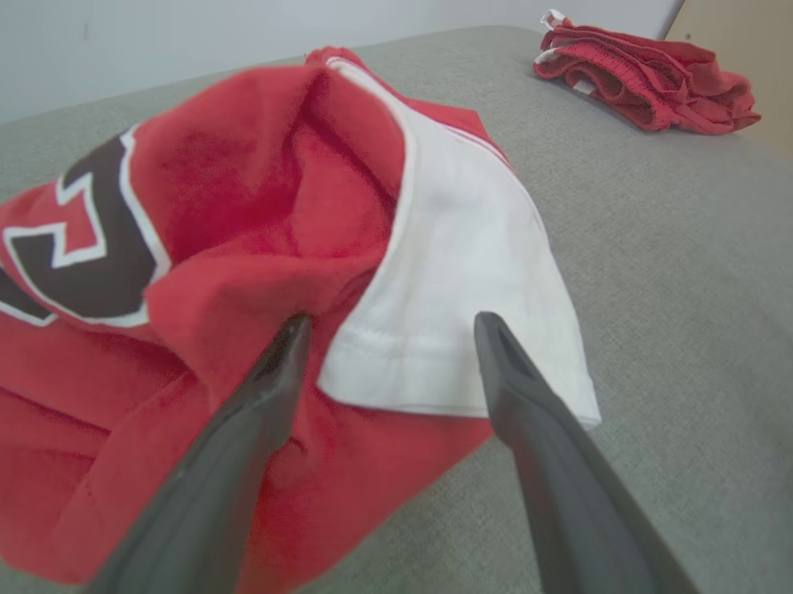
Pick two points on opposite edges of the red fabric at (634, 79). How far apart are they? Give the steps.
True span: about 19.0 cm
Opposite edges: (544, 61), (752, 103)
Span in the image = sqrt((752 - 544)^2 + (103 - 61)^2) = 212 px
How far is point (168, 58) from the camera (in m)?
0.43
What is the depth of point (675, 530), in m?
0.15
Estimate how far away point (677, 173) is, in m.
0.29
